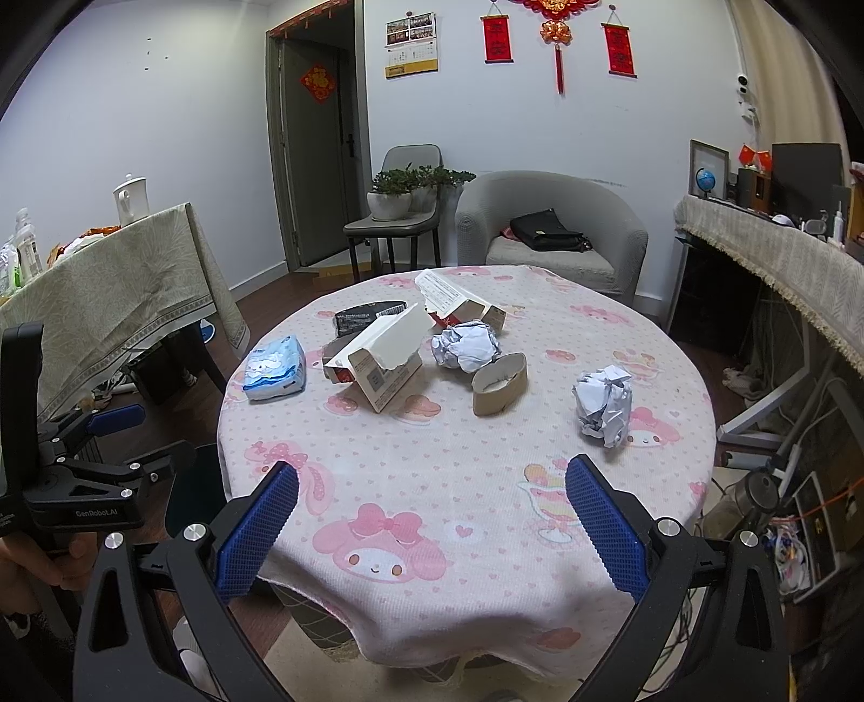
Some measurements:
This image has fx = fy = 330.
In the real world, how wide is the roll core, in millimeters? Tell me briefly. Something like 36 mm.
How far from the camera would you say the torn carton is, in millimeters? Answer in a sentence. Its depth is about 229 mm.
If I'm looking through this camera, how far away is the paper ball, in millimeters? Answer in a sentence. The paper ball sits about 259 mm away.
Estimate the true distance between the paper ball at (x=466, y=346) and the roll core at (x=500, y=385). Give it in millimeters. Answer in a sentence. I'd say 44 mm.
